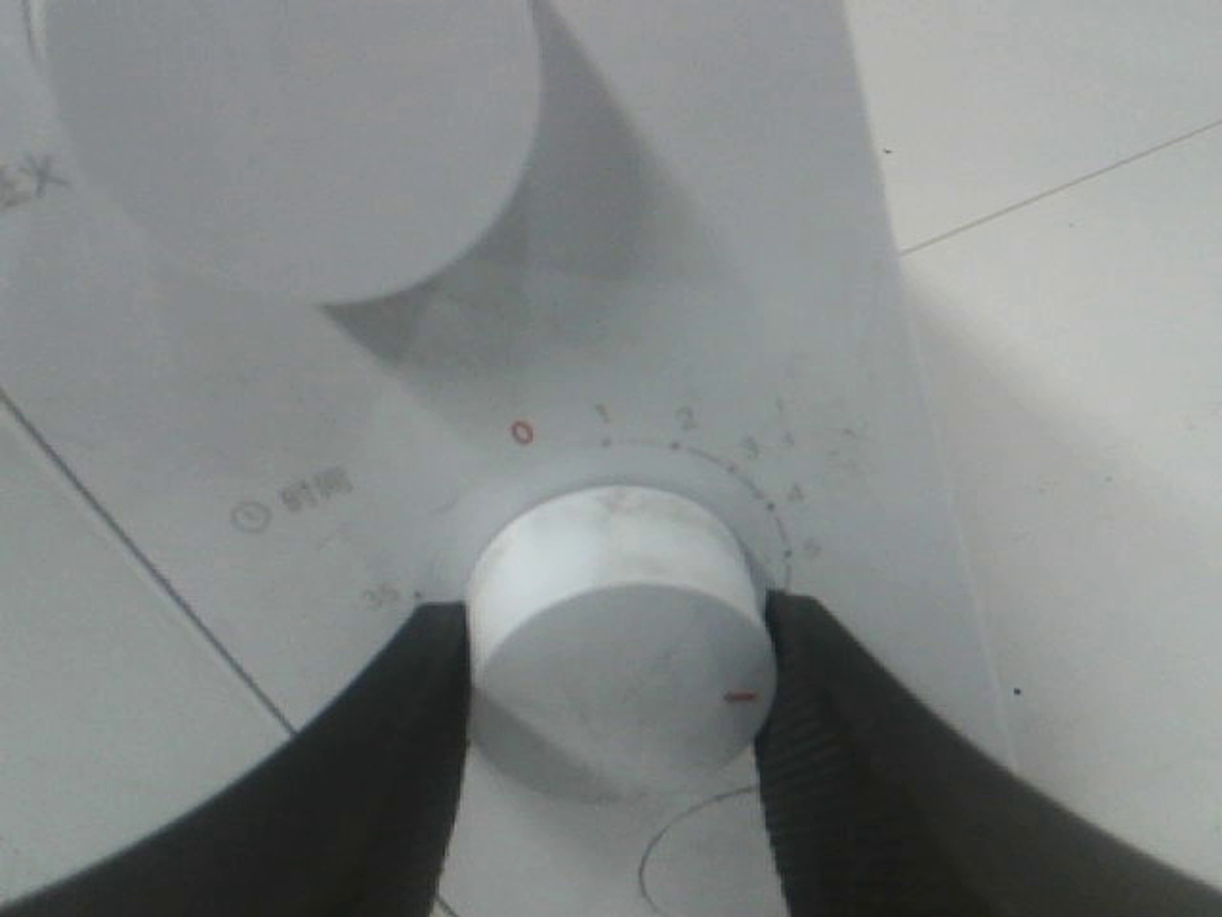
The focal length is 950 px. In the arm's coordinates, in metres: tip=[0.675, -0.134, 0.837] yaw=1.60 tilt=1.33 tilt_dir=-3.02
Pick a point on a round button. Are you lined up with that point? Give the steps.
Round button: at (621, 648)
Where the gripper would land if it went straight down: (611, 668)
Error right in the image ≈ 0.006 m
Error up in the image ≈ -0.008 m, ignoring height (the point only appears above the landing spot because of the viewpoint)
Image right, in the arm's axes = (cos(yaw), sin(yaw)) = (cos(1.60), sin(1.60)) = (-0.029, 1.000)
Image up, in the arm's axes = (-sin(yaw), cos(yaw)) = (-1.000, -0.029)
Move = error right × image right + error up × image up = 0.006 × (-0.029, 1.000) + (-0.008) × (-1.000, -0.029) = (0.008, 0.006) m
Goal = tip + move = (0.675, -0.134) + (0.008, 0.006) = (0.683, -0.128) m
Distance to move = √(0.008² + 0.006²) = 0.010 m
Lined up (within 0.02 m)? 0.010 < 0.02, so yes
